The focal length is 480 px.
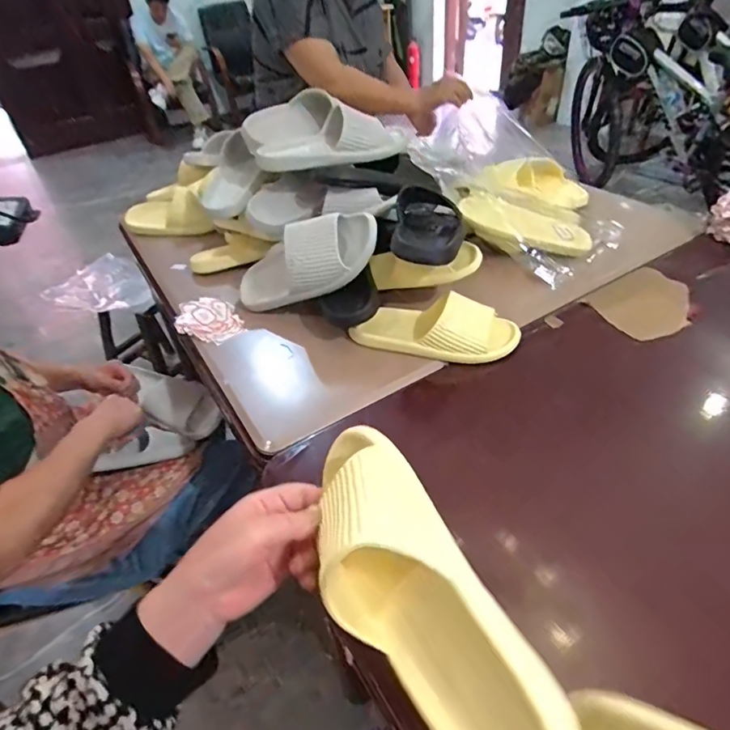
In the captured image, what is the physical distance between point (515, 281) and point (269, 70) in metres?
1.070

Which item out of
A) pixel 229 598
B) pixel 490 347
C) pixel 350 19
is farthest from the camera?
pixel 350 19

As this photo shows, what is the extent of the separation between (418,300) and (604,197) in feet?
2.048

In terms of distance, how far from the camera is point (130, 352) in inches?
72.08

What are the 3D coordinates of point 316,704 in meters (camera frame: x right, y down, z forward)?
(-0.107, 0.745, 1.063)

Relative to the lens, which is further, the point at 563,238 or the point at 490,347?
the point at 563,238

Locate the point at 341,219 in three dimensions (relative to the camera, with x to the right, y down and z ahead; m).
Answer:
(-0.037, -0.224, 0.749)

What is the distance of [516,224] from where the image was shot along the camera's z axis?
874 mm

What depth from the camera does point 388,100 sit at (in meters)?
1.351

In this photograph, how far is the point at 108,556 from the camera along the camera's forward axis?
0.818m

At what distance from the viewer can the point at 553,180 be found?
3.599 ft

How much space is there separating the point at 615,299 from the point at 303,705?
1.051m

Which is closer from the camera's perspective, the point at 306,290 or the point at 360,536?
the point at 360,536

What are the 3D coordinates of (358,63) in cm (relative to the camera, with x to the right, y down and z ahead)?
(-1.7, -83.9, 134.9)

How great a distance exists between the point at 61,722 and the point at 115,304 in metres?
1.366

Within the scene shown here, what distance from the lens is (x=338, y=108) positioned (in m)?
0.874

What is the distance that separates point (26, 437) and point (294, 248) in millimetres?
500

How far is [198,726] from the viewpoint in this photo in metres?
1.037

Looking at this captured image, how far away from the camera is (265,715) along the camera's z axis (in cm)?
105.6

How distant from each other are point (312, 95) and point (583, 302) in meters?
0.615

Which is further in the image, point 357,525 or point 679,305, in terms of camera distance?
point 679,305

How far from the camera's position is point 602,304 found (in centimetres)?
79.7

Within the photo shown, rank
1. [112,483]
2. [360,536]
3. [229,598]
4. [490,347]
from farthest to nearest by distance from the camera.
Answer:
[112,483] → [490,347] → [229,598] → [360,536]
